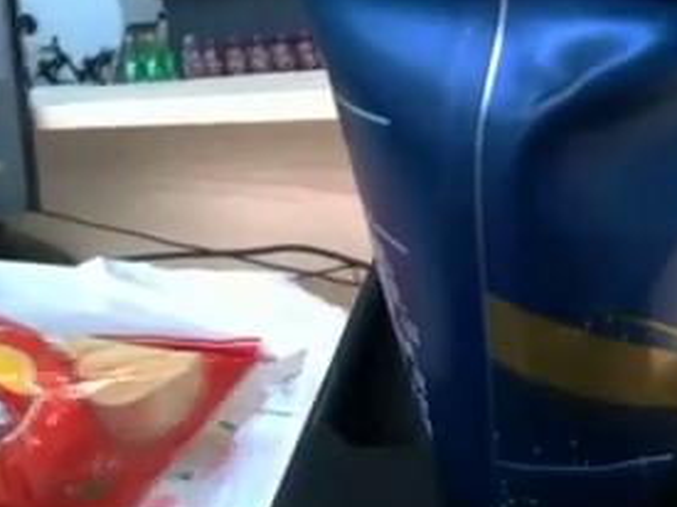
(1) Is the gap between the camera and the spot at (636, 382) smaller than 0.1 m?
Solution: Yes.
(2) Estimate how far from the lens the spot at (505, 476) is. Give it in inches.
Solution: 2.7 in, roughly.
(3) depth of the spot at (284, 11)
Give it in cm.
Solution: Maybe 194.6 cm.
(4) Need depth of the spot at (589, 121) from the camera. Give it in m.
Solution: 0.049 m, roughly.
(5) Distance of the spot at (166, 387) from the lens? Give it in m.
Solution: 0.328 m, roughly.
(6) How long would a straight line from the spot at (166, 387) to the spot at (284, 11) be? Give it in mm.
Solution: That's roughly 1735 mm.
